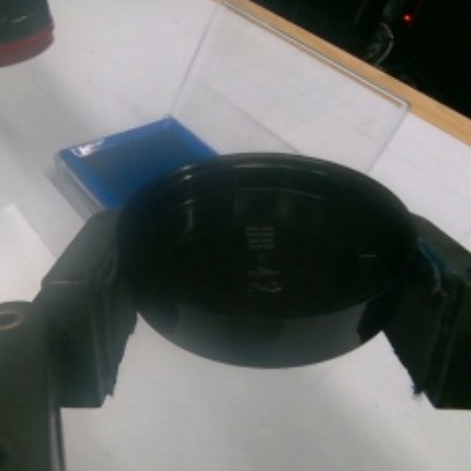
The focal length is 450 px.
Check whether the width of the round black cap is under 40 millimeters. nope
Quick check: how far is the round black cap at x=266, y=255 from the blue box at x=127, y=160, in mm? 178 millimeters
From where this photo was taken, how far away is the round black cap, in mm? 108 millimeters
